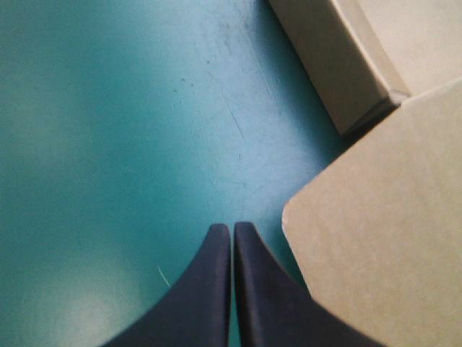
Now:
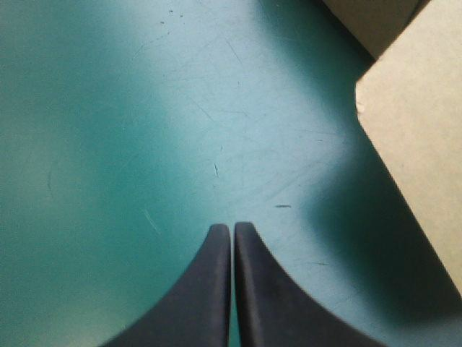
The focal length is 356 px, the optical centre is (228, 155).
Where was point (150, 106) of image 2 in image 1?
[164, 174]
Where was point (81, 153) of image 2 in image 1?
[107, 215]
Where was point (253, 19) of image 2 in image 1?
[255, 92]
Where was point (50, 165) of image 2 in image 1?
[81, 224]
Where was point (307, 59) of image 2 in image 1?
[300, 136]
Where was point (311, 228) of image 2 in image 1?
hidden
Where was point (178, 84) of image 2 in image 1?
[189, 153]
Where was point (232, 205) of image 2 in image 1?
hidden
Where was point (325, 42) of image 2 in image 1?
[317, 120]
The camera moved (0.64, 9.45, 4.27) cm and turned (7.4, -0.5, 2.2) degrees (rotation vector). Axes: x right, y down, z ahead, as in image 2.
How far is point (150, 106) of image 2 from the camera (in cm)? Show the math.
Match in image 1: (164, 174)
Lens distortion: small
With the camera's turn undone = (164, 174) rotated by (-7.4, 0.5, -2.2) degrees = (168, 223)
Parallax in y = 223 - 106 = 117 px
Pixels from centre = 223 - 155 = 68 px
Depth = (focal length * move down - pixels from centre * move ahead) / parallax = (356 * 9.45 - 68 * 4.27) / 117 = (3364.2 - 290.36) / 117 = 3073.84 / 117 = 26.3 cm
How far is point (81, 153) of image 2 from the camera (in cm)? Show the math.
Match in image 1: (107, 215)
Lens distortion: small
With the camera's turn undone = (107, 215) rotated by (-7.4, 0.5, -2.2) degrees = (110, 268)
Parallax in y = 268 - 153 = 115 px
Pixels from centre = 268 - 155 = 113 px
Depth = (focal length * move down - pixels from centre * move ahead) / parallax = (356 * 9.45 - 113 * 4.27) / 115 = (3364.2 - 482.51) / 115 = 2881.69 / 115 = 25.1 cm
